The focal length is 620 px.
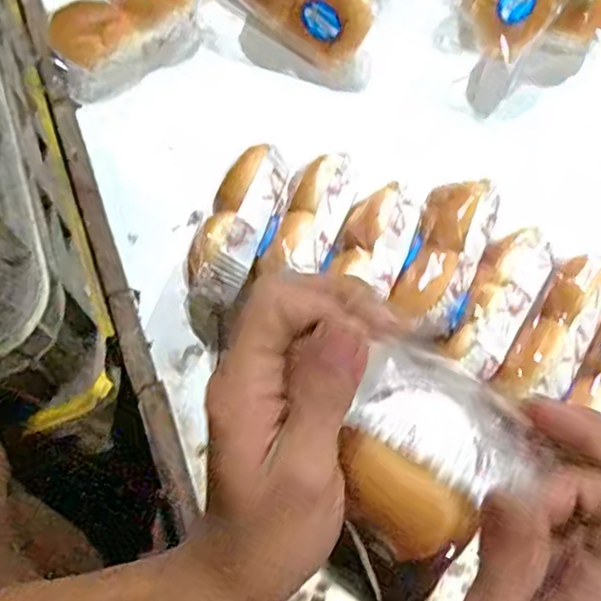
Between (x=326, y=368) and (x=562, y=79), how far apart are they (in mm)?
548

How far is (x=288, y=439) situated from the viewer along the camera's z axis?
0.21m

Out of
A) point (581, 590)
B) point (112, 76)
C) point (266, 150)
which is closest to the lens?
point (581, 590)

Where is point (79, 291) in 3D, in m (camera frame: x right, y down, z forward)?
(-0.186, -0.006, 0.530)

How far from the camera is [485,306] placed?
0.46m

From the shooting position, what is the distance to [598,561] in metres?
0.20

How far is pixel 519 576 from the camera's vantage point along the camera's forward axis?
0.676 feet

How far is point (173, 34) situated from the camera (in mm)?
644

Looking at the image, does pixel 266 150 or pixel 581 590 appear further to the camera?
pixel 266 150

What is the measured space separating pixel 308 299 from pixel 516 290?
0.983ft

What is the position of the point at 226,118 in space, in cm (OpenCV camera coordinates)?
(-7.2, -17.4, 62.0)

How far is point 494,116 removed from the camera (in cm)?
61.6

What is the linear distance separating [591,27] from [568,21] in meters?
0.03

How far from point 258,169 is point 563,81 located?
34.2 cm

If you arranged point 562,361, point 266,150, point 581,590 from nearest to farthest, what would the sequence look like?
point 581,590, point 562,361, point 266,150

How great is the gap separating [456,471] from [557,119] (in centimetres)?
50.8

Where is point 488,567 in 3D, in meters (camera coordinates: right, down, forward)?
(0.067, 0.095, 0.212)

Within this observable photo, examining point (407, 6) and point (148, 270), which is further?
point (407, 6)

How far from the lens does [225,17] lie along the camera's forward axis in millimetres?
657

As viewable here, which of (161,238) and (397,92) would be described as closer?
(161,238)

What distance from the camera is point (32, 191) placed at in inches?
18.16

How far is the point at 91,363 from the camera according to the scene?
52.3 centimetres

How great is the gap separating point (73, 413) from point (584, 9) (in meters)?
0.61
